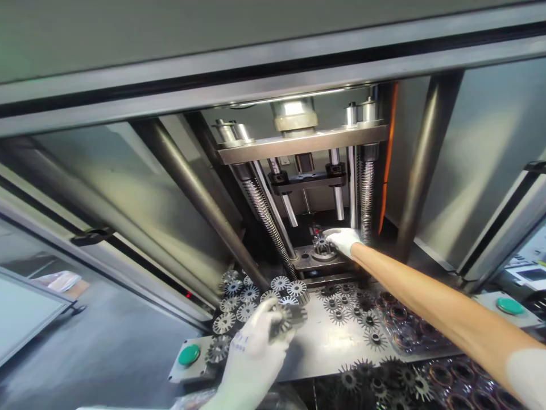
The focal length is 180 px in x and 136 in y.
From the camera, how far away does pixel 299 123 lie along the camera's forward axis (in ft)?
0.886

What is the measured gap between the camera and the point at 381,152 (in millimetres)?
390

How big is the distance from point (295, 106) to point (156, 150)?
212 mm

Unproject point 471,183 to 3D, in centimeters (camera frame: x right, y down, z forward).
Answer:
(46.2, -6.7, 34.2)

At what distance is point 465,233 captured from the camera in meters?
0.398

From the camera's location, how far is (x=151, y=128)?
0.823 feet

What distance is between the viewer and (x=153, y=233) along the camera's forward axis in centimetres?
47.0

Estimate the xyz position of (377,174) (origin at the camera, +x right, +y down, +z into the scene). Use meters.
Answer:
(0.277, -0.107, 0.430)

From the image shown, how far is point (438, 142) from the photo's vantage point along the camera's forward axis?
225mm

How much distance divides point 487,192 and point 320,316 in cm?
56.8

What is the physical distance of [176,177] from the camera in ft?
0.945

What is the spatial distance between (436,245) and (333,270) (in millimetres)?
368

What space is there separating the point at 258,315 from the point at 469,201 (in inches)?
22.12

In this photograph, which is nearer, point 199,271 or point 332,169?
point 332,169

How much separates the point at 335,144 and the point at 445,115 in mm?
149

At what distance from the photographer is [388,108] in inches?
13.09

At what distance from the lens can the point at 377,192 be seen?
0.467 m

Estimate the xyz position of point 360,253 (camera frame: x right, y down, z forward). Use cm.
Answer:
(18.3, 13.3, 34.4)

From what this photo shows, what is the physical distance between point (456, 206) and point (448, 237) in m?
0.143
